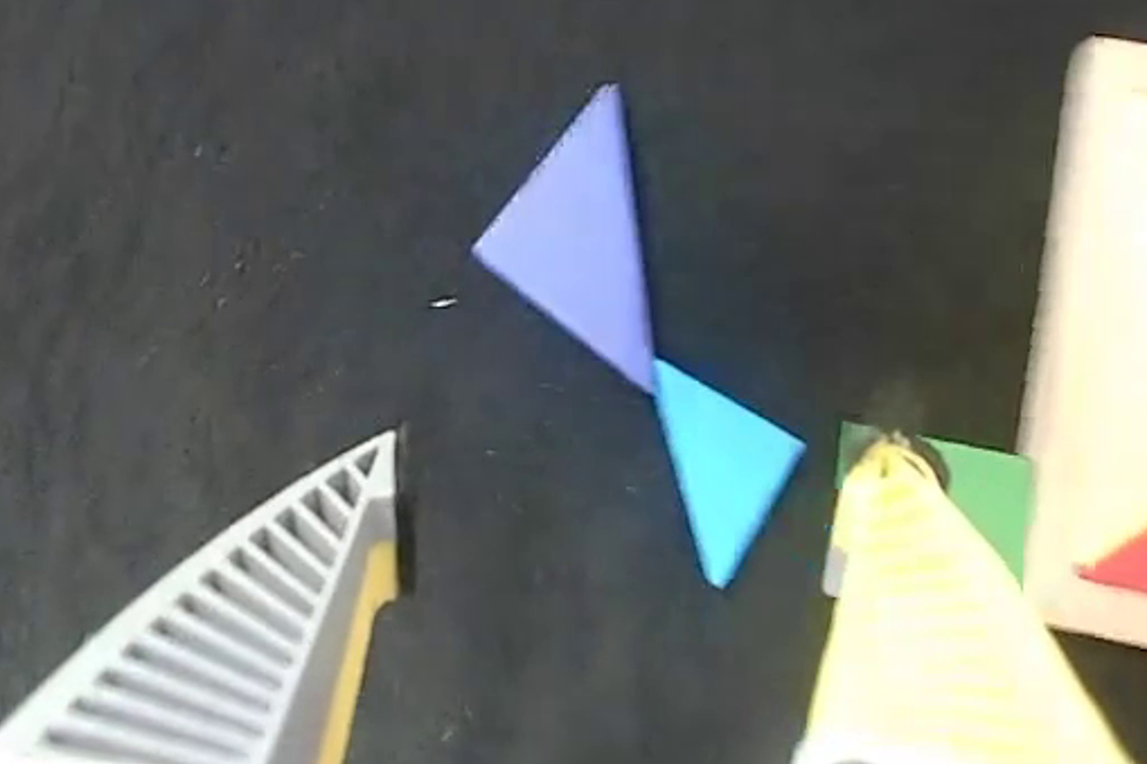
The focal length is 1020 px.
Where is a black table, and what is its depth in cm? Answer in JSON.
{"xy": [102, 39], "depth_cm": 23.5}
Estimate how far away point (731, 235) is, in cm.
22.1
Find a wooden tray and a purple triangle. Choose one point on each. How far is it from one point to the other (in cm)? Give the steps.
Wooden tray: pixel (1107, 219), depth ≈ 21.0 cm
Purple triangle: pixel (578, 231), depth ≈ 21.7 cm
Gap across the image ≈ 10.7 cm
Depth gap = 21.7 − 21.0 = 0.7 cm
Straight-line distance = √(gap across the image² + depth gap²) = √(10.7² + 0.7²) = 10.7 cm
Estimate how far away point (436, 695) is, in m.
0.217
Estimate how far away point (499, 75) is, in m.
0.228
